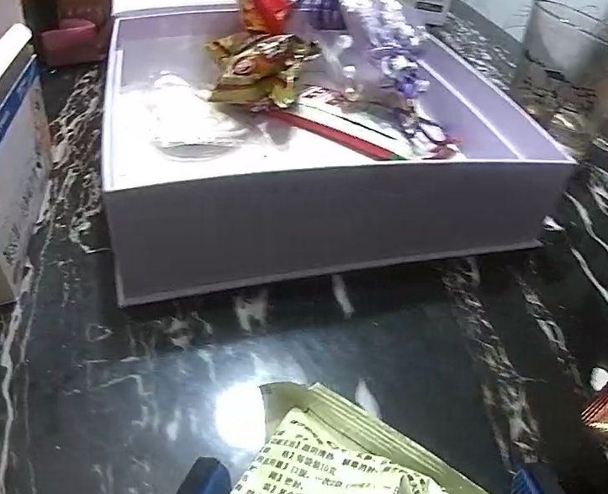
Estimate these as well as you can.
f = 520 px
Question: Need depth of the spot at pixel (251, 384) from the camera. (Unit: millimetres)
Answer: 191 mm

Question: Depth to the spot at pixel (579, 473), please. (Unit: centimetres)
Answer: 17.0 cm

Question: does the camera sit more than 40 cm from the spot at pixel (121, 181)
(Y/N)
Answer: N

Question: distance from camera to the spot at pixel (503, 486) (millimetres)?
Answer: 166 mm

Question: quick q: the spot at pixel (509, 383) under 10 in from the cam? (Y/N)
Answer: Y

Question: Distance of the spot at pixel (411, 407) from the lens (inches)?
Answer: 7.5 in

